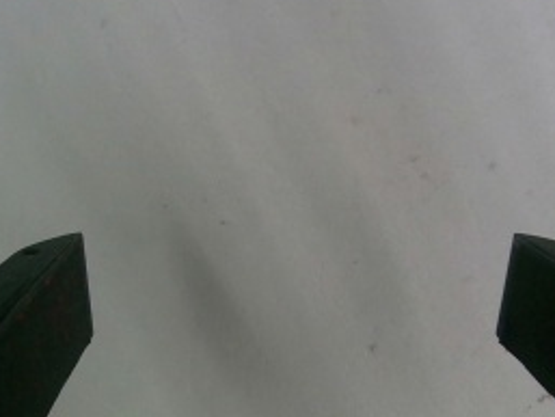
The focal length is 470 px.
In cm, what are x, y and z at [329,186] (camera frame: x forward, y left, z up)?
(14.1, -1.5, 0.6)

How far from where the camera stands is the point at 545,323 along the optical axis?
0.084 m

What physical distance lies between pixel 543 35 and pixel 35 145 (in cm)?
15.2

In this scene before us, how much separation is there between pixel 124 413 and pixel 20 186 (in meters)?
0.074

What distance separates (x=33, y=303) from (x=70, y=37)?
0.090m

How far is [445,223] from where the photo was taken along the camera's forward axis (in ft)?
0.475

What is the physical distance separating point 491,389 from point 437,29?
111 mm

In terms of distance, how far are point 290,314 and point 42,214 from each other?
79 mm

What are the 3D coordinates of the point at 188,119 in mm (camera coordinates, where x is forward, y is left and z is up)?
(136, 26, 26)

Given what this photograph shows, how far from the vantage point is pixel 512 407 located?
14.9 centimetres

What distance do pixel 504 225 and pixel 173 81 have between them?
108 millimetres

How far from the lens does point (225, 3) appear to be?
13.4 centimetres

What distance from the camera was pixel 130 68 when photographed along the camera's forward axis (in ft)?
0.435

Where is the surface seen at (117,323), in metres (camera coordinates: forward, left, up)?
(0.136, 0.048, -0.034)

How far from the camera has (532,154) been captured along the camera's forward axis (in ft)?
0.481

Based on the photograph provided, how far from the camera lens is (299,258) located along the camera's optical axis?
0.462 ft

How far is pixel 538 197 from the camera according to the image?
0.483 ft

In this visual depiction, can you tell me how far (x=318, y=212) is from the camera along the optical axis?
5.55 inches
